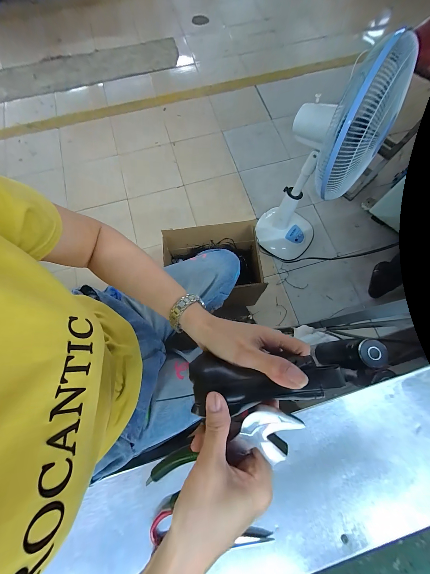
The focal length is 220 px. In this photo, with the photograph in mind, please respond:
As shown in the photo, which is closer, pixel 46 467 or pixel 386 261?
pixel 46 467

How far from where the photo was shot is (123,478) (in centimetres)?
39.9

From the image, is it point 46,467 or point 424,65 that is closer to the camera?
point 46,467

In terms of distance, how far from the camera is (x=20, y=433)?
0.141 metres

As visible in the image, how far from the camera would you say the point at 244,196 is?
1452 millimetres

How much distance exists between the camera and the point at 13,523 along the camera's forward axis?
0.413 ft

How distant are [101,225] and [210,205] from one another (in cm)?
133.2

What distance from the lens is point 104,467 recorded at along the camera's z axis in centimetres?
35.8

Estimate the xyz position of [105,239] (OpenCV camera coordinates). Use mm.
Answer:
(-150, -65, 295)

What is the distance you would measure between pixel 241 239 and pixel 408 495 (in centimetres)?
98.1

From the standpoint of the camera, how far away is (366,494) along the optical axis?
0.389 metres

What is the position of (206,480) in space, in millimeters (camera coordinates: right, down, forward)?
(-7, 154, 172)

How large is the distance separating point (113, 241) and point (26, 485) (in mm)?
248

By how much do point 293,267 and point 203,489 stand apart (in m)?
1.263

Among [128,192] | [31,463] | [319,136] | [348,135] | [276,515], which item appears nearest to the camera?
[31,463]

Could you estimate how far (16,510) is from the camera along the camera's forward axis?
12.8 centimetres

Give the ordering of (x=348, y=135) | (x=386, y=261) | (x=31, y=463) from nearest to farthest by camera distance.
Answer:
(x=31, y=463)
(x=348, y=135)
(x=386, y=261)

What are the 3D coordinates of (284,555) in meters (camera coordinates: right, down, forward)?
(0.116, 0.447, 0.359)

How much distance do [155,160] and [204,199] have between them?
0.460m

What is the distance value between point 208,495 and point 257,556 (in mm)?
360

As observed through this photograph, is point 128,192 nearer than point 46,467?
No

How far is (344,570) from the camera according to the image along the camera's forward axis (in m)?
0.376

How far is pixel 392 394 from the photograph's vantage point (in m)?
0.436
